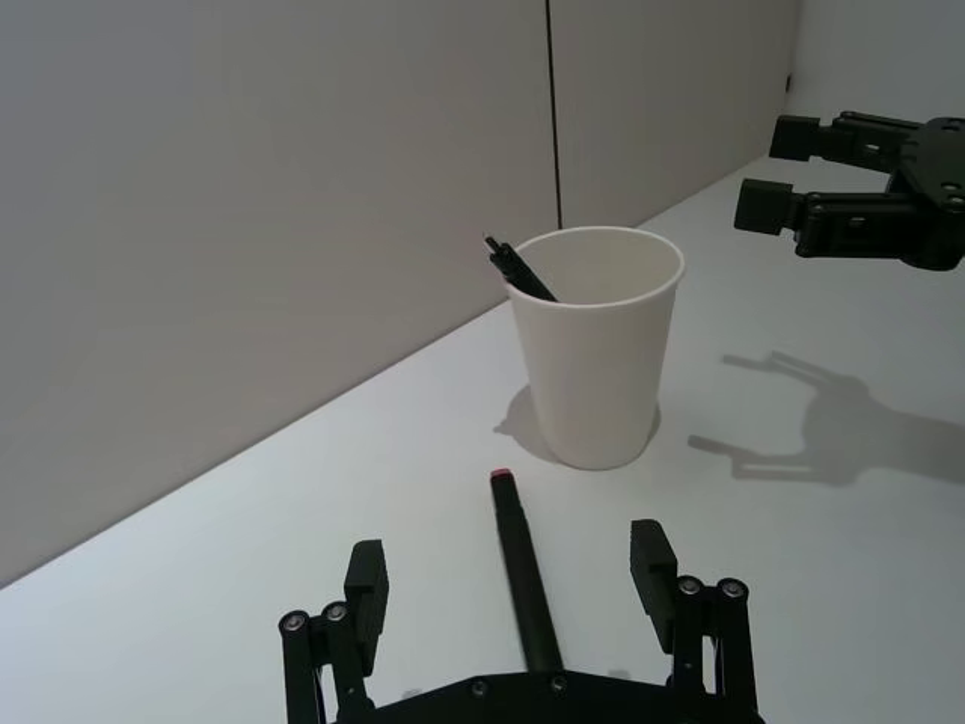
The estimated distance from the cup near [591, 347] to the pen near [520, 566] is 10.3 centimetres.
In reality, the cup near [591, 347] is 7.3 centimetres wide.
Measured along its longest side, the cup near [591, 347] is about 12.7 centimetres.
